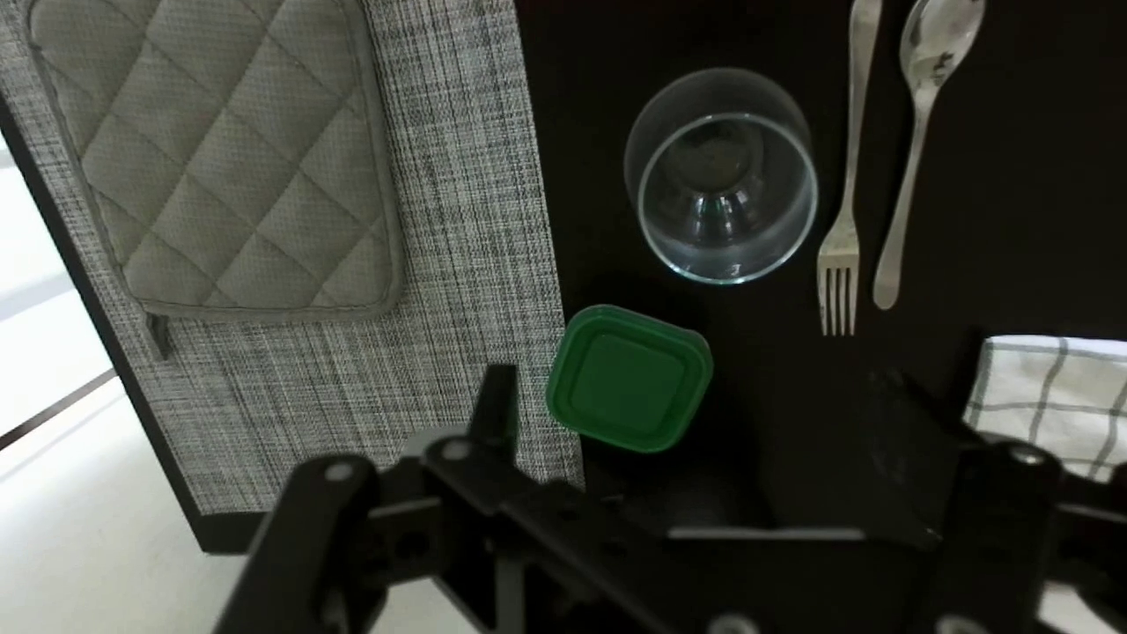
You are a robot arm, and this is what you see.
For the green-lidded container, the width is 0.091 meters.
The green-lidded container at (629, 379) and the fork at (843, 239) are 0.146 meters apart.
